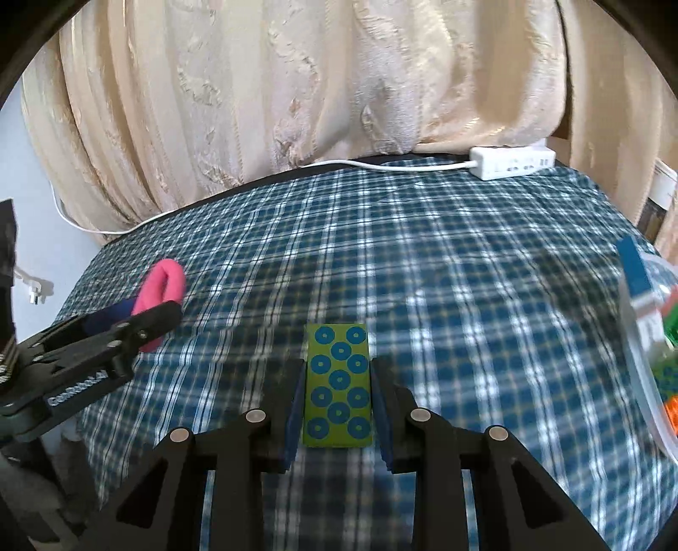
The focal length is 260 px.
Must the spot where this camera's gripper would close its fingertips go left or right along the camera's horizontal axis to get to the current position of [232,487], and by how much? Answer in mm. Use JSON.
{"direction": "left", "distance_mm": 28}

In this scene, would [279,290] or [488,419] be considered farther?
[279,290]

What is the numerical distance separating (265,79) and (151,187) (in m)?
0.357

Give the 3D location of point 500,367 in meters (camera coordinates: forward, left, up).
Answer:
(0.140, -0.102, -0.045)

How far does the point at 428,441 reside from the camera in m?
0.067

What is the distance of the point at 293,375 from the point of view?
106 millimetres

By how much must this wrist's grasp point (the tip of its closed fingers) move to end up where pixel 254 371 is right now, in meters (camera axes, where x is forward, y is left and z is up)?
(0.047, 0.063, -0.016)

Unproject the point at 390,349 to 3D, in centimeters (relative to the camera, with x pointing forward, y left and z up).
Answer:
(16.8, -3.3, -3.4)

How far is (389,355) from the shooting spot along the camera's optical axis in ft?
0.542

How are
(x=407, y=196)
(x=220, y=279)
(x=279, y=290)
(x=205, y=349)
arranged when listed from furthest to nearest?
(x=407, y=196) → (x=220, y=279) → (x=279, y=290) → (x=205, y=349)

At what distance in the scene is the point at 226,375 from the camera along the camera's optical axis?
0.177 metres

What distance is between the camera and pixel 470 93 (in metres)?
0.295

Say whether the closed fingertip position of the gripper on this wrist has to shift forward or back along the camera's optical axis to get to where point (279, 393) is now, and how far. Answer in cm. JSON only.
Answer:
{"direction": "back", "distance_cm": 3.6}

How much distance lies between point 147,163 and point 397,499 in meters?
0.665

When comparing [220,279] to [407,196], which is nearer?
[220,279]

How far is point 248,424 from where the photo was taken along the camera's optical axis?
0.241ft

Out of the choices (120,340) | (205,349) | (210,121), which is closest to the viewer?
(120,340)

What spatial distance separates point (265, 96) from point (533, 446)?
525 millimetres

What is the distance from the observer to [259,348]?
18.9cm

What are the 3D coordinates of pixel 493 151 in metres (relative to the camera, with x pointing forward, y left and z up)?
(0.281, -0.217, 0.207)

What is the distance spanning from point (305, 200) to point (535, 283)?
295 millimetres

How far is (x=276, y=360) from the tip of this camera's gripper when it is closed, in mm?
69

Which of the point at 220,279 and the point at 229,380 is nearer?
the point at 229,380

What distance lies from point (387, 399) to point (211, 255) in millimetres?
290

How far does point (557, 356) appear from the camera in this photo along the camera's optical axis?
0.131 metres

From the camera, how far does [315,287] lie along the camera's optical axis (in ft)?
0.730

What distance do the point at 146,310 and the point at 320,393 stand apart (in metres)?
0.114
